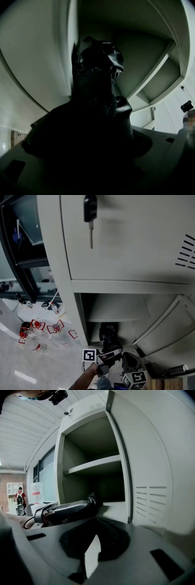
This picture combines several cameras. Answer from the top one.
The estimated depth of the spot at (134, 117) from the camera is 23.5 cm.
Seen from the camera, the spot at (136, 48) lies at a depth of 14.2 cm.
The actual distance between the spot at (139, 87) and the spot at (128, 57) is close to 13.4 cm.
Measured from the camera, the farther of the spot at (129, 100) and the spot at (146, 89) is the spot at (146, 89).
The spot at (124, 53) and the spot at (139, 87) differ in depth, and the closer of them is the spot at (139, 87).
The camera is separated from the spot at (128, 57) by 18.6 cm.
